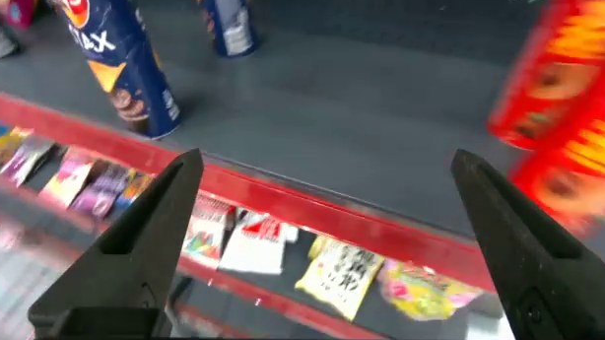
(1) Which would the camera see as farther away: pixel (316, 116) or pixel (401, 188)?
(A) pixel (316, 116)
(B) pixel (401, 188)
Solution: A
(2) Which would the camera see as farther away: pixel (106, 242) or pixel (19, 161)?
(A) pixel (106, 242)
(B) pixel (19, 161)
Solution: B
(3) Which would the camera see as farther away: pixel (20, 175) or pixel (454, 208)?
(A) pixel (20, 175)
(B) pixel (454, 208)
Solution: A
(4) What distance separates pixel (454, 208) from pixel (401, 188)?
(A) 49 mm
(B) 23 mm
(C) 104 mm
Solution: A
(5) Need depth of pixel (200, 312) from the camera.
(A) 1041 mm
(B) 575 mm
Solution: A
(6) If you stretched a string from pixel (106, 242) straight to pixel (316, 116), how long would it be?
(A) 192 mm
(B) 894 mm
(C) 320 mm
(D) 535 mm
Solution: C
